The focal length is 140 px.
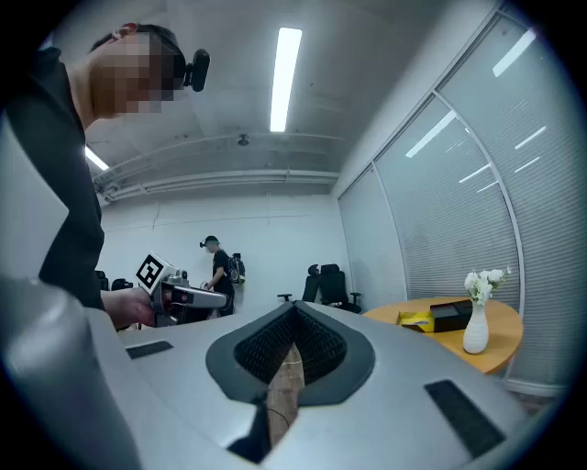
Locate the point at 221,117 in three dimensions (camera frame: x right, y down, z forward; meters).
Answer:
(-1.285, -2.095, 1.863)

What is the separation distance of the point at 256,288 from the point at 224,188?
2.08 metres

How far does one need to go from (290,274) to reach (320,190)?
1.86 metres

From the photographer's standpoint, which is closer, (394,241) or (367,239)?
(394,241)

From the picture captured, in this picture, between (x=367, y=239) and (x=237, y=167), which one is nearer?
(x=367, y=239)

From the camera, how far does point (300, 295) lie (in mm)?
2303

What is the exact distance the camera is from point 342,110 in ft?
5.54

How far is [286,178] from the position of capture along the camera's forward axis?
2328mm

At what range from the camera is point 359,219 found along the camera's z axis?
2.00 m

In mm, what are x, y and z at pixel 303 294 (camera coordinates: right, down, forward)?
(165, 1041, 2301)

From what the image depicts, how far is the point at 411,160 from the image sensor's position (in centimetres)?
103.3

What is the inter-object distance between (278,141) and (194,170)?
179.3cm

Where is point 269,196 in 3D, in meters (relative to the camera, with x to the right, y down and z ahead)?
(-0.491, -0.756, 2.705)

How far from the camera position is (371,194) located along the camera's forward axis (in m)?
1.69

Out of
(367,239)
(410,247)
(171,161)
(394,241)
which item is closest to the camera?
(410,247)

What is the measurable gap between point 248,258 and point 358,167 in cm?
234.4

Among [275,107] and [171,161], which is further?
[171,161]

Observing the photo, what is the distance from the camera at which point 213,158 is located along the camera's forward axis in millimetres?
2390

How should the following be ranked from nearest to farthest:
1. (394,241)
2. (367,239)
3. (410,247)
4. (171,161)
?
(410,247) → (394,241) → (367,239) → (171,161)

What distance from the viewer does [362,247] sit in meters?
1.97

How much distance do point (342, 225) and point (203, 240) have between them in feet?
8.67

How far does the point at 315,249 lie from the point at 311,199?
1030 mm

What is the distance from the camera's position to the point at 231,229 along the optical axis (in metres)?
2.45
